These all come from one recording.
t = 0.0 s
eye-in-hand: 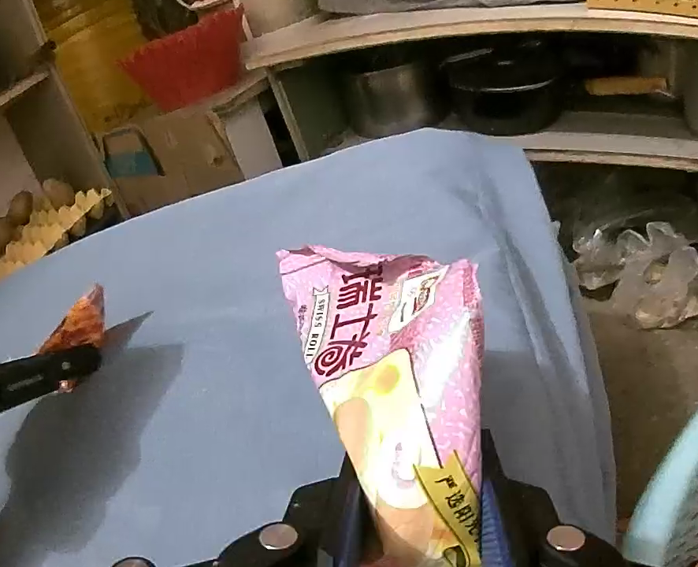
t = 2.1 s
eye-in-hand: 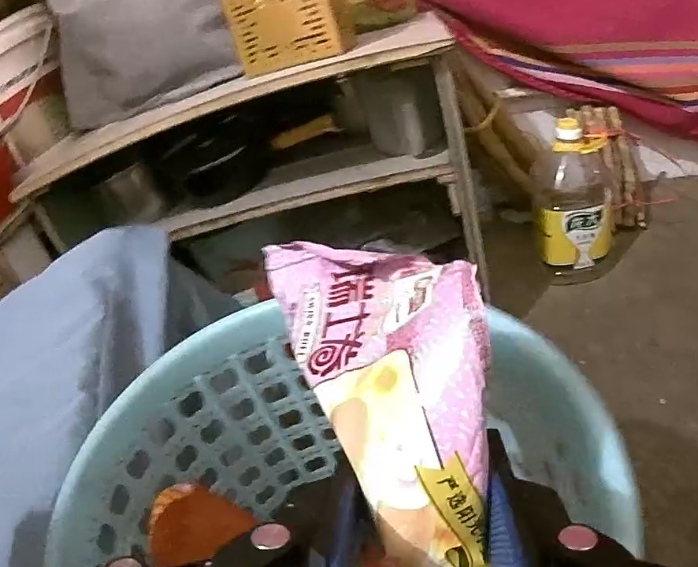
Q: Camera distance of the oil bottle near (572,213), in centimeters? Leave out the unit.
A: 83.5
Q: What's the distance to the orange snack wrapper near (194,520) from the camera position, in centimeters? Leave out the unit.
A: 22.8
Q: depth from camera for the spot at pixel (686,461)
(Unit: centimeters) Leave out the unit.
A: 57.5
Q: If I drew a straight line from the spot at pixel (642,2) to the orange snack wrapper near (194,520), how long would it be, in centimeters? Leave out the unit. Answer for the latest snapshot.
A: 111.8
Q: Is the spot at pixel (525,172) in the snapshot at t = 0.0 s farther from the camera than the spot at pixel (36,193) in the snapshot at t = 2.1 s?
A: nope
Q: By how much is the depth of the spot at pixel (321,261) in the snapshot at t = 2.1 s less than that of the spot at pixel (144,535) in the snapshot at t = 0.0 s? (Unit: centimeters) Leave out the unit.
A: 3.3
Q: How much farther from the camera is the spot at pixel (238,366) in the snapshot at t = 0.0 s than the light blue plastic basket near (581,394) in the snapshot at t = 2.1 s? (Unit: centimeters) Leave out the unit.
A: 8.7
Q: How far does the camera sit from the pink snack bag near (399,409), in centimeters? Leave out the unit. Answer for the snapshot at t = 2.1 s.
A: 10.2
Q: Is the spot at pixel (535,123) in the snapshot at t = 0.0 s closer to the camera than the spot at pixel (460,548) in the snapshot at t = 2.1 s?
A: nope
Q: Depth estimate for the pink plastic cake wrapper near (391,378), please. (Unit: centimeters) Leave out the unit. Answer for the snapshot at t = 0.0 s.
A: 10.8
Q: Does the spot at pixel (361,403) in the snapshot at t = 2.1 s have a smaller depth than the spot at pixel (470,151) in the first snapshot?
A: yep
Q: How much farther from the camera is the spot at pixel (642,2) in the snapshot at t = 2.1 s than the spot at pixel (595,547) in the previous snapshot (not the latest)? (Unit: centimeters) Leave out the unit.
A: 68.7
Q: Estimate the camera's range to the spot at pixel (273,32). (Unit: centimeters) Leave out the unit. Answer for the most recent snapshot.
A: 60.0
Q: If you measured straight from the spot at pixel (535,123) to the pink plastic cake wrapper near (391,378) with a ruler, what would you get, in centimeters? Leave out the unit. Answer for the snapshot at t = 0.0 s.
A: 65.5
